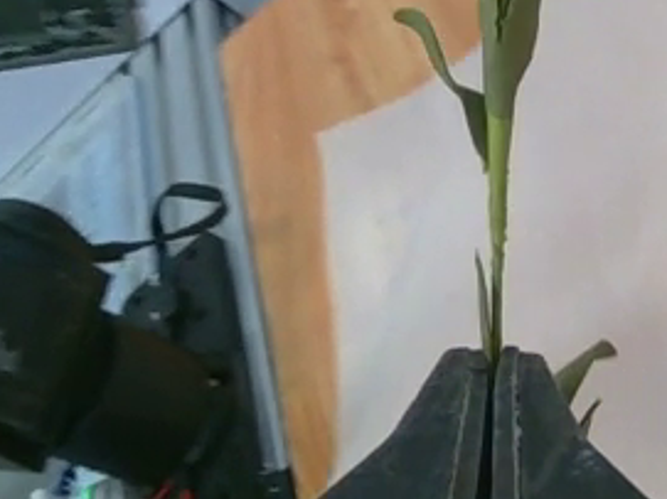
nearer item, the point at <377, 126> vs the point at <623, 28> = the point at <623, 28>
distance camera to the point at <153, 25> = 699 millimeters
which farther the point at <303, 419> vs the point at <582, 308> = the point at <303, 419>
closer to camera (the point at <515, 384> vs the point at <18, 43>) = the point at <515, 384>
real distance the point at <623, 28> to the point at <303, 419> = 204 millimeters
